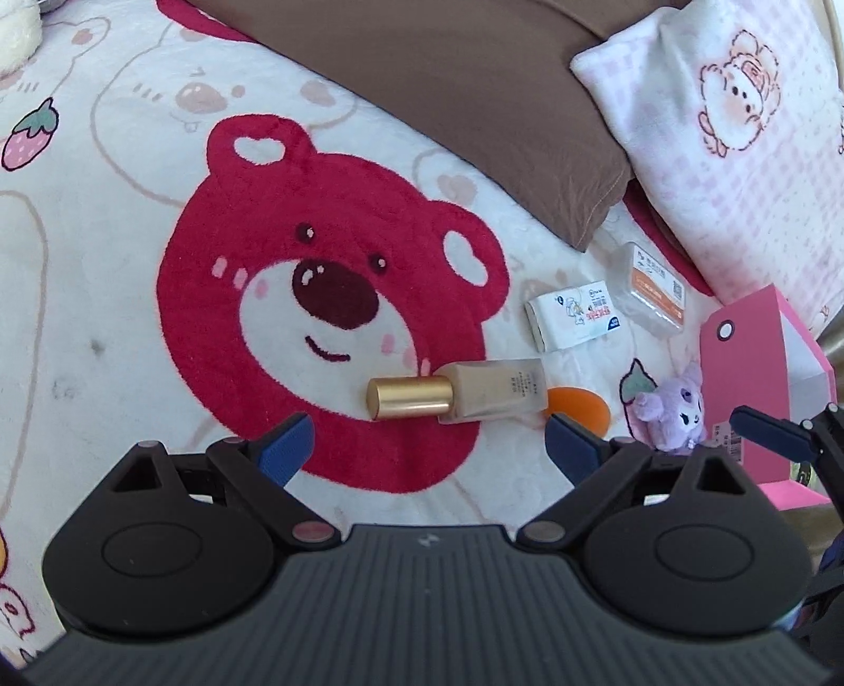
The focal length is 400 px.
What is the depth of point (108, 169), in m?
0.193
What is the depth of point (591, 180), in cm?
30.2
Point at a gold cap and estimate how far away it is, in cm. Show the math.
Position in the image: (405, 396)
Edge pixels: (366, 399), (453, 395)
Size in pixels = √((453 − 366)² + (399 − 395)²) = 87 px
True size ≈ 4.9 cm
Depth = focal length × true size / size in pixels = 400 × 4.9 / 87 = 22.5 cm
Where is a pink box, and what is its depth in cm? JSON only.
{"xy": [763, 360], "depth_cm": 27.8}
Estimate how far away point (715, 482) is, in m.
0.070
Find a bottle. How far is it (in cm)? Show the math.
Position in the image: (490, 389)
Edge pixels: (453, 363), (459, 422)
Size in pixels = √((459 − 453)² + (422 − 363)²) = 59 px
True size ≈ 3.4 cm
Depth = focal length × true size / size in pixels = 400 × 3.4 / 59 = 23.1 cm
